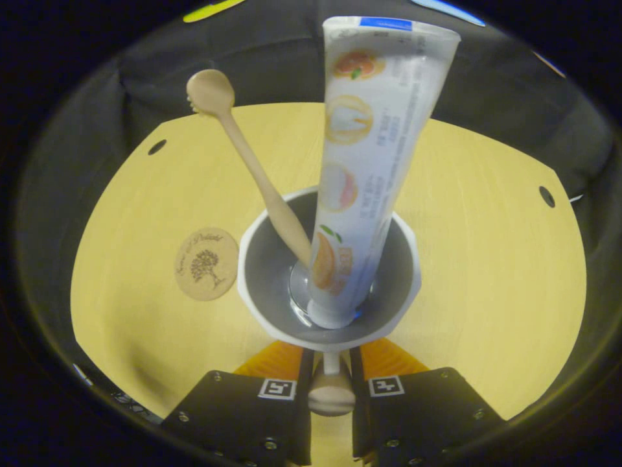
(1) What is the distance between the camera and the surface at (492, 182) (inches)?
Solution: 8.8 in
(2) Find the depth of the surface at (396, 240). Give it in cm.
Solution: 8.9 cm
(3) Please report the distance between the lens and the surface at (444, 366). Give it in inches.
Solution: 5.5 in
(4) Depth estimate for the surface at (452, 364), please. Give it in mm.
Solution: 139 mm
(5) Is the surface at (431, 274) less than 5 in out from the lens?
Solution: no
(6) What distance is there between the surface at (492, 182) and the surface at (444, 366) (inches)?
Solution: 12.0 in
